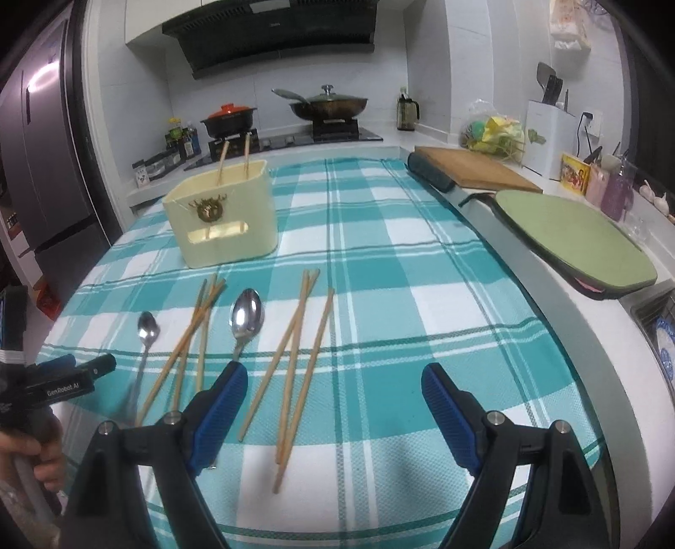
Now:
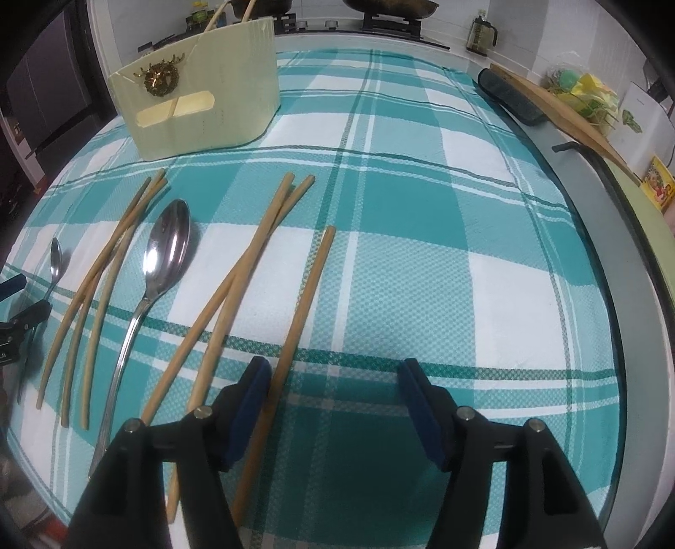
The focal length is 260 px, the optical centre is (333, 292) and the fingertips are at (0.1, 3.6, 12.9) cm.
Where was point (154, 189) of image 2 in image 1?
[215, 286]
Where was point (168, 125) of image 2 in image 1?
[215, 243]
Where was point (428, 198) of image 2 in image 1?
[383, 266]
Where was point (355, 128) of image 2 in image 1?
[333, 234]
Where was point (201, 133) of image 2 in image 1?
[238, 249]
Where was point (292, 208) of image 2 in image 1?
[312, 287]
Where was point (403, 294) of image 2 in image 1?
[379, 313]
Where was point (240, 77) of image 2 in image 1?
[261, 212]
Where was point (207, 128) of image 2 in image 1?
[242, 245]
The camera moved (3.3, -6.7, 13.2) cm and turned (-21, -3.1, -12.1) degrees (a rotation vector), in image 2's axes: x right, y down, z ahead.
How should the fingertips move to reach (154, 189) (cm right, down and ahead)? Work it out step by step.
Match in image 1: (215, 286)
Lens distortion: too large to triangulate
Depth ≈ 17.1 cm
Right of the camera ≈ -15.4 cm
Down from the camera ≈ -8.8 cm
From the fingertips = (right, down, depth) - fingertips = (-15.4, -8.8, 17.1) - (0.1, 3.6, 12.9) = (-15.5, -12.4, 4.2) cm
Between the fingers? no
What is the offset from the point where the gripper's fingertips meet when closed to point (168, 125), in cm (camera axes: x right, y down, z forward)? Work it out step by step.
Match in image 1: (215, 243)
Lens distortion: too large to triangulate
Depth ≈ 17.5 cm
Right of the camera ≈ -16.0 cm
Down from the camera ≈ -16.2 cm
From the fingertips = (right, down, depth) - fingertips = (-16.0, -16.2, 17.5) - (0.1, 3.6, 12.9) = (-16.1, -19.8, 4.6) cm
Between the fingers? no
